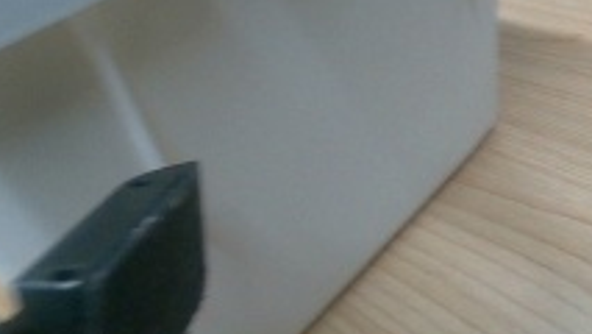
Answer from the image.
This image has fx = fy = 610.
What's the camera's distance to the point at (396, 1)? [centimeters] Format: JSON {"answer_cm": 15.1}
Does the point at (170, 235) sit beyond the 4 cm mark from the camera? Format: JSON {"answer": true}
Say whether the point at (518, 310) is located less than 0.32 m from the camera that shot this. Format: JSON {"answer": true}
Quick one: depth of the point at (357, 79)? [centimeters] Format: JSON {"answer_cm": 15.1}
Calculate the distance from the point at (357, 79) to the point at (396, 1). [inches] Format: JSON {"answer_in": 0.9}
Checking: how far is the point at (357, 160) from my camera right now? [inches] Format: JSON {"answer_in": 6.4}
